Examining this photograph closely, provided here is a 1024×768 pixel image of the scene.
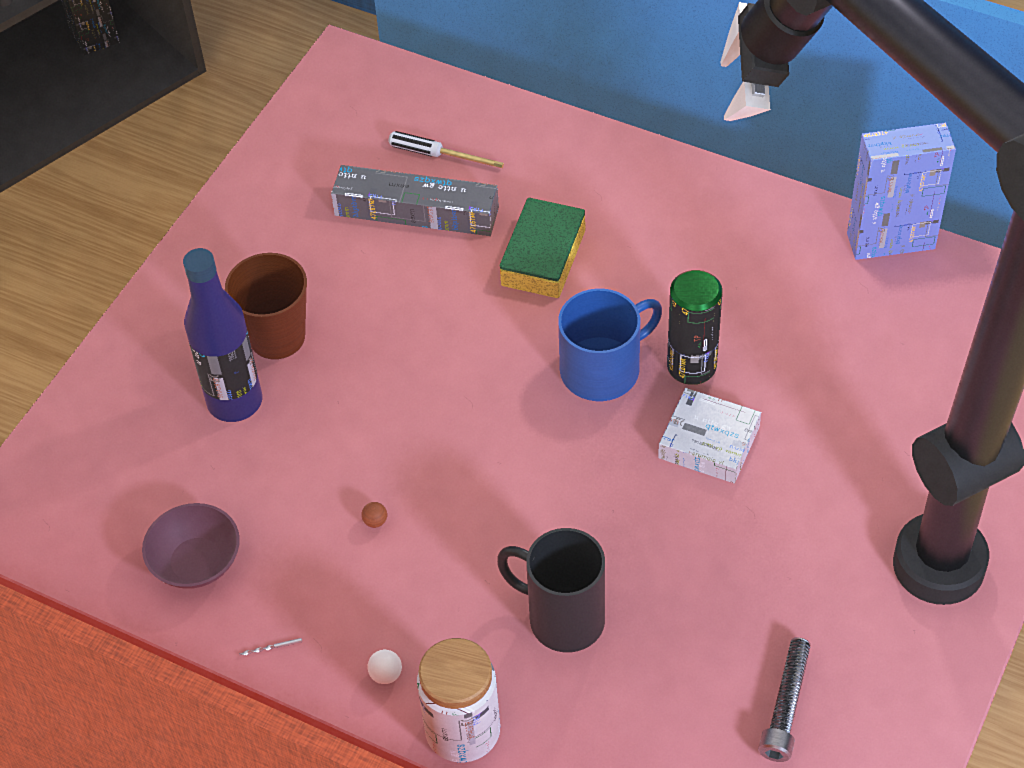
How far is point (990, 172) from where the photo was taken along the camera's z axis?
228.0 centimetres

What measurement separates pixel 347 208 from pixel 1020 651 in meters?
1.156

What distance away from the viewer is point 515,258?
2.156 metres

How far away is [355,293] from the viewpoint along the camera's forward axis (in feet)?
7.159

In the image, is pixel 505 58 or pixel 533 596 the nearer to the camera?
pixel 533 596

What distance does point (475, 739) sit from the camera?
180.7cm

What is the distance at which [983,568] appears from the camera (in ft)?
6.259

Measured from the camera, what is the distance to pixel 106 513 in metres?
2.023

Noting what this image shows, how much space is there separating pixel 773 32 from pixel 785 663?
59.0 centimetres

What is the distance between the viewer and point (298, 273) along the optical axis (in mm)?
2097

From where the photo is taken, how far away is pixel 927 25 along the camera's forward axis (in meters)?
1.581

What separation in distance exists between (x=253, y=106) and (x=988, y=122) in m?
2.077

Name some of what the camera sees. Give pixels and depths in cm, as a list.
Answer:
- screwdriver (432, 148): 228.5 cm
- box (415, 200): 220.7 cm

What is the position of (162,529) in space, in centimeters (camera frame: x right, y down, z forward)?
(-35.0, 14.6, 198.4)

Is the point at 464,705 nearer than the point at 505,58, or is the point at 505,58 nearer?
the point at 464,705

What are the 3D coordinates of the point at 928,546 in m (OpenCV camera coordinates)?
(0.397, 0.155, 1.887)

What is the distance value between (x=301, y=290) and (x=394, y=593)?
14.13 inches

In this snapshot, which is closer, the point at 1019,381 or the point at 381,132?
the point at 1019,381
